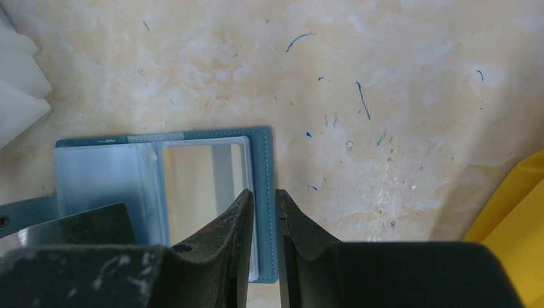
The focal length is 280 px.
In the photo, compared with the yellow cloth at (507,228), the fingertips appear higher.
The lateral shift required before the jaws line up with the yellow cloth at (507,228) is 11.8 cm to the right.
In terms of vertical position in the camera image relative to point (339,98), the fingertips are further down.
